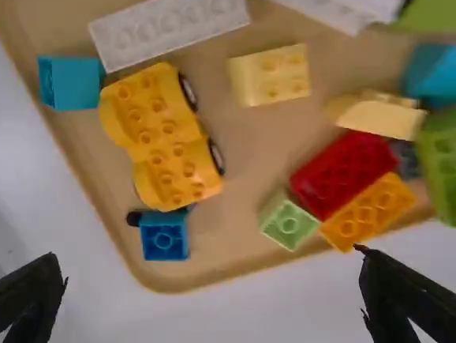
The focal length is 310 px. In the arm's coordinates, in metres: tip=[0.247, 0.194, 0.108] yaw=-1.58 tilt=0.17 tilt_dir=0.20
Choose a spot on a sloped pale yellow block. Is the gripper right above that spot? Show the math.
Sloped pale yellow block: at (378, 117)
Spot straight below the gripper: (217, 157)
Gap right in the picture ~ 0.096 m
Gap up in the picture ~ 0.030 m
Picture right, in the arm's axes = (cos(yaw), sin(yaw)) = (cos(-1.58), sin(-1.58)) = (-0.009, -1.000)
Picture up, in the arm's axes = (-sin(yaw), cos(yaw)) = (1.000, -0.009)
Move = gap right * picture right + gap up * picture up = 0.096 * (-0.009, -1.000) + 0.030 * (1.000, -0.009) = (0.029, -0.096) m
Target = tip + move = (0.247, 0.194) + (0.029, -0.096) = (0.276, 0.098) m
Length of the move = sqrt(0.029**2 + (-0.096)**2) = 0.100 m
Lined up (within 0.02 m)? 0.100 >= 0.02, so no
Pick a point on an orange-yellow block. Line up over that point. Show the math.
Orange-yellow block: at (368, 212)
Spot straight below the gripper: (217, 157)
Gap right in the picture ~ 0.104 m
Gap up in the picture ~ -0.038 m
Picture right, in the arm's axes = (cos(yaw), sin(yaw)) = (cos(-1.58), sin(-1.58)) = (-0.009, -1.000)
Picture up, in the arm's axes = (-sin(yaw), cos(yaw)) = (1.000, -0.009)
Move = gap right * picture right + gap up * picture up = 0.104 * (-0.009, -1.000) + (-0.038) * (1.000, -0.009) = (-0.039, -0.104) m
Target = tip + move = (0.247, 0.194) + (-0.039, -0.104) = (0.208, 0.090) m
Length of the move = sqrt((-0.039)**2 + (-0.104)**2) = 0.111 m
Already lined up (within 0.02 m)? 0.111 >= 0.02, so no
